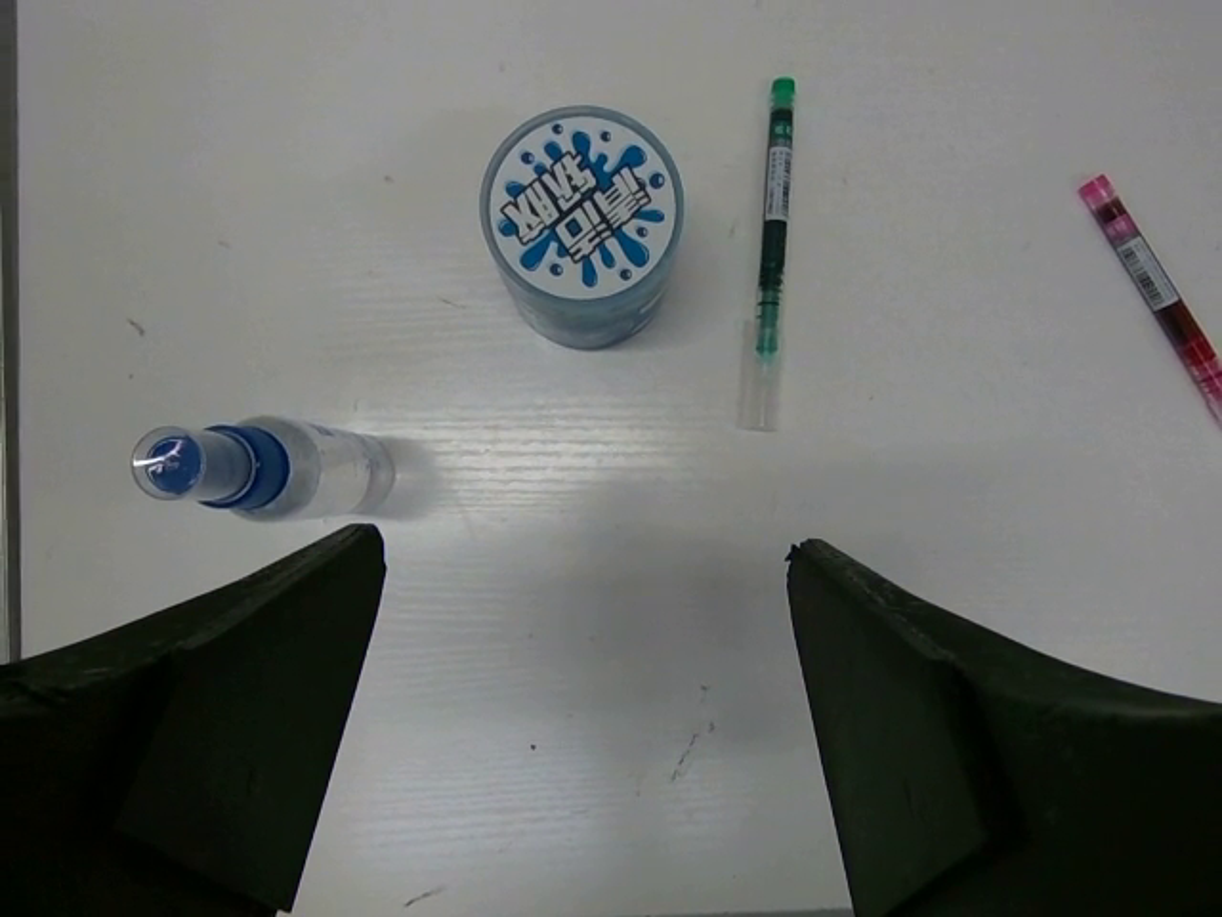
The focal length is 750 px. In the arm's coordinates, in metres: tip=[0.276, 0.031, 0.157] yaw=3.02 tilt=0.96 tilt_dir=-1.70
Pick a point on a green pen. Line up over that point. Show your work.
Green pen: at (760, 363)
Spot straight below the gripper: (593, 537)
Offset right in the image ≈ 0.067 m
Offset up in the image ≈ 0.070 m
Image right, in the arm's axes = (cos(yaw), sin(yaw)) = (cos(3.02), sin(3.02)) = (-0.993, 0.121)
Image up, in the arm's axes = (-sin(yaw), cos(yaw)) = (-0.121, -0.993)
Move = offset right × image right + offset up × image up = 0.067 × (-0.993, 0.121) + 0.070 × (-0.121, -0.993) = (-0.075, -0.061) m
Target = tip + move = (0.276, 0.031) + (-0.075, -0.061) = (0.201, -0.030) m
Length of the move = √((-0.075)² + (-0.061)²) = 0.097 m
Lined up before the move (within 0.02 m)? 0.097 ≥ 0.02, so no
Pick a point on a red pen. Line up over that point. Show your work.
Red pen: at (1131, 247)
Spot straight below the gripper: (593, 537)
Offset right in the image ≈ 0.216 m
Offset up in the image ≈ 0.117 m
Image right, in the arm's axes = (cos(yaw), sin(yaw)) = (cos(3.02), sin(3.02)) = (-0.993, 0.121)
Image up, in the arm's axes = (-sin(yaw), cos(yaw)) = (-0.121, -0.993)
Move = offset right × image right + offset up × image up = 0.216 × (-0.993, 0.121) + 0.117 × (-0.121, -0.993) = (-0.229, -0.090) m
Target = tip + move = (0.276, 0.031) + (-0.229, -0.090) = (0.047, -0.059) m
Length of the move = √((-0.229)² + (-0.090)²) = 0.246 m
Lined up before the move (within 0.02 m)? 0.246 ≥ 0.02, so no
